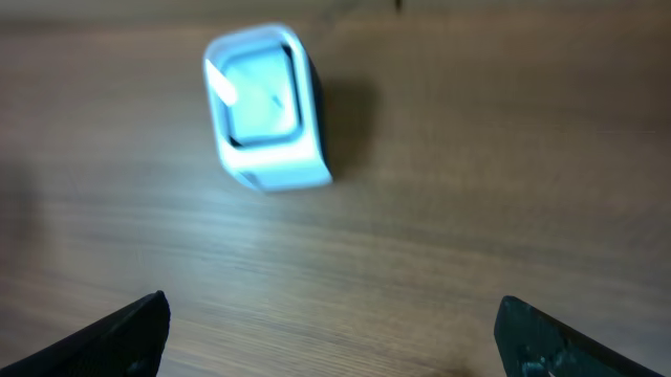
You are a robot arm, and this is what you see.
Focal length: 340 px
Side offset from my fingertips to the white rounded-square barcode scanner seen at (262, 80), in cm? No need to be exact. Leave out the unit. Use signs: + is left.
6
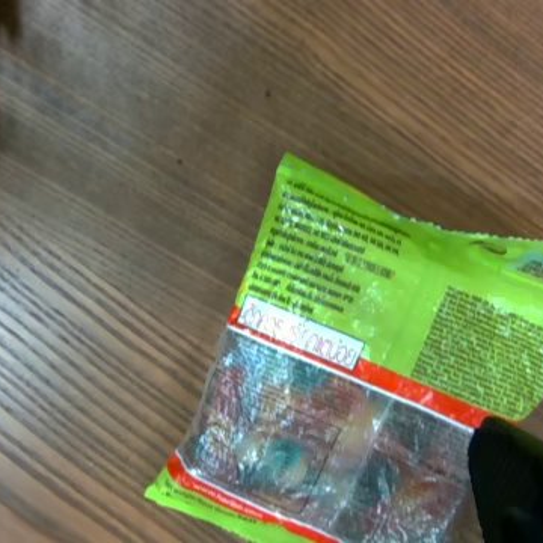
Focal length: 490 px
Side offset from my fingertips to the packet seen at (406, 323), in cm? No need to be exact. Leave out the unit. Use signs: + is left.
-7
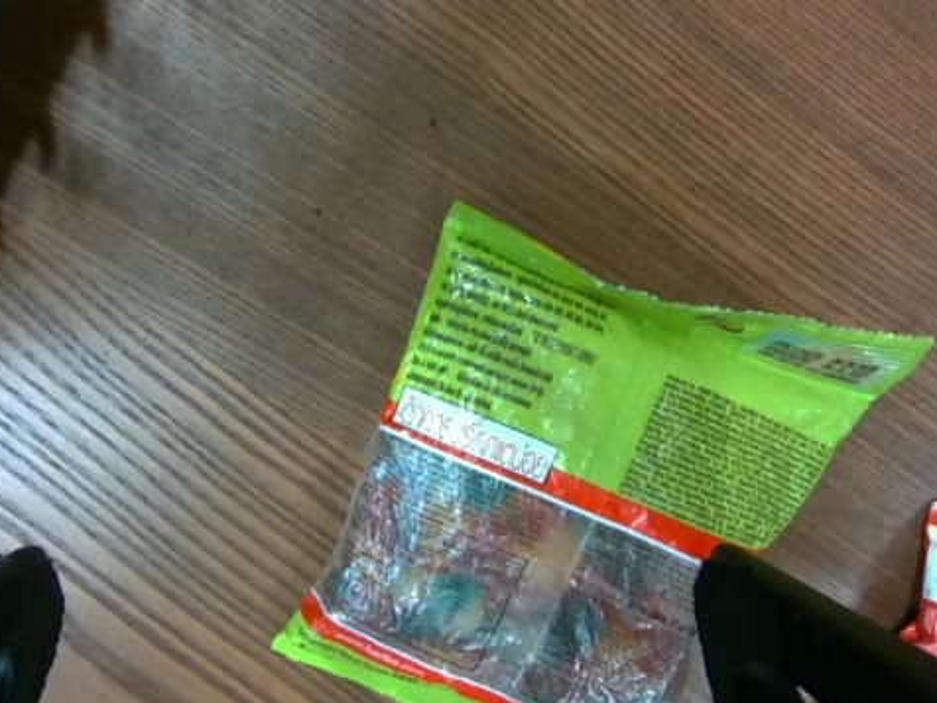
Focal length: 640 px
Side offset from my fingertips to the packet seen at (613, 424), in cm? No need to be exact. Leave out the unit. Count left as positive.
-7
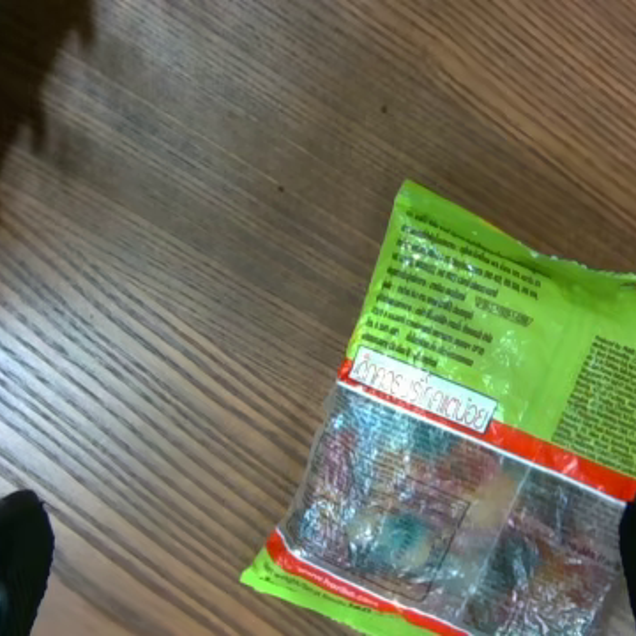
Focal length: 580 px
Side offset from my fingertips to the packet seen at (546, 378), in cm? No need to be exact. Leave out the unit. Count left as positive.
-7
